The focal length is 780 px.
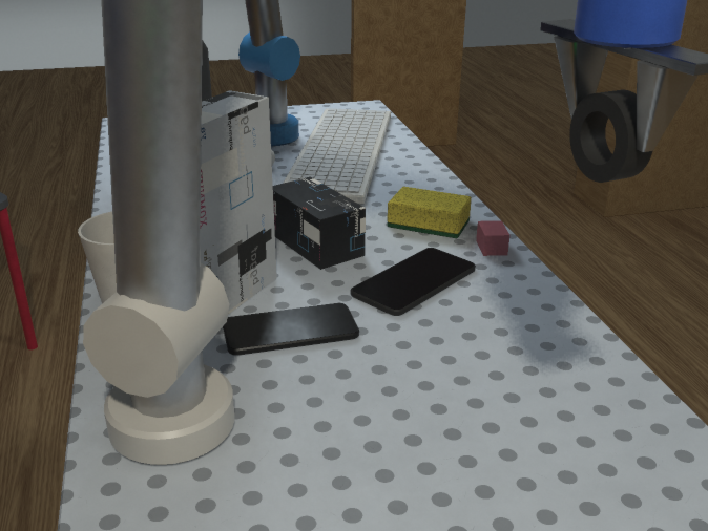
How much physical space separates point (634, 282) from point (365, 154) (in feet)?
5.234

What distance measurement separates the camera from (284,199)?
3.278 feet

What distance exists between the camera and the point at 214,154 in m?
0.783

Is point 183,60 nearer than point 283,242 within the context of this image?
Yes

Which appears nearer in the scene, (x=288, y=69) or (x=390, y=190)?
(x=390, y=190)

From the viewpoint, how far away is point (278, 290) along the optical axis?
92.2cm

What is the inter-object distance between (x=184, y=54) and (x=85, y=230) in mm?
380

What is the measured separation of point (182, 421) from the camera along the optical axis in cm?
65.1

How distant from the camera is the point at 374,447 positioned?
2.220ft

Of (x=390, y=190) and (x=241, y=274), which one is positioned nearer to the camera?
(x=241, y=274)

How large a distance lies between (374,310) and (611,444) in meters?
0.304

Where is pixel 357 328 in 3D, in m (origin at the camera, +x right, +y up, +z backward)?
(0.004, -0.068, -0.833)

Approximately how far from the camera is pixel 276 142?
1.374m

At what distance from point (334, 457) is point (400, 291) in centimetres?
28.4

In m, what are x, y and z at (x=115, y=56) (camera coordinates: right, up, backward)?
(-0.158, 0.138, -0.515)

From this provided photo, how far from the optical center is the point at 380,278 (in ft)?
3.059

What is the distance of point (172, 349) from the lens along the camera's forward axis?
0.596 meters
